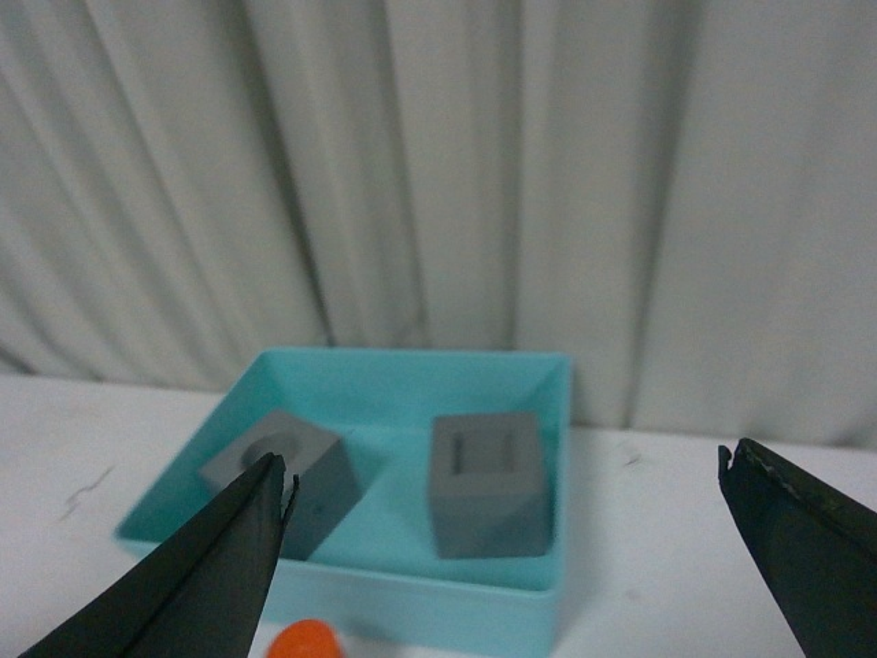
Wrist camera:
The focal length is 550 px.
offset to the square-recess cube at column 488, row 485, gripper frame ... 2.7 cm right / 22.7 cm down / 21.7 cm forward
